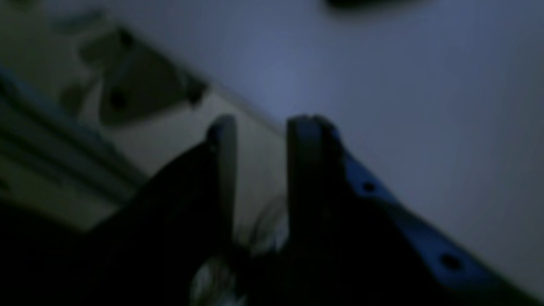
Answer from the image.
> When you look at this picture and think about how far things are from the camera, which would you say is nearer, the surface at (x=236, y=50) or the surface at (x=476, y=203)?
Of the surface at (x=236, y=50) and the surface at (x=476, y=203), the one in front from the camera's view is the surface at (x=476, y=203).
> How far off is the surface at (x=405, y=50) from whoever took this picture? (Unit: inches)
The estimated depth of the surface at (x=405, y=50) from the camera is 11.3 inches.
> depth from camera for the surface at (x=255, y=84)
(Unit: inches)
The depth of the surface at (x=255, y=84) is 12.8 inches.
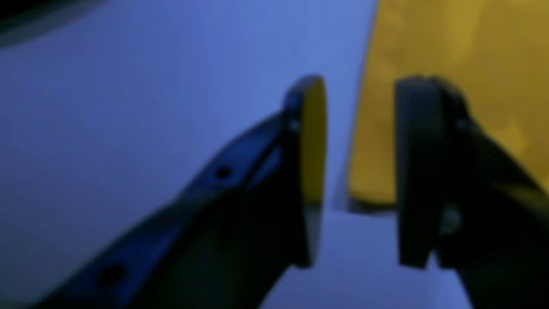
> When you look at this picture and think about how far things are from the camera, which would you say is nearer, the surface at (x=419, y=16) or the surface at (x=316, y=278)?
Of the surface at (x=419, y=16) and the surface at (x=316, y=278), the one in front from the camera's view is the surface at (x=316, y=278).
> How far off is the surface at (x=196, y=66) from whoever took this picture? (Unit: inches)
The estimated depth of the surface at (x=196, y=66) from the camera is 11.1 inches.
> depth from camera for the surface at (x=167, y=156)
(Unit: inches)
The depth of the surface at (x=167, y=156) is 10.4 inches.
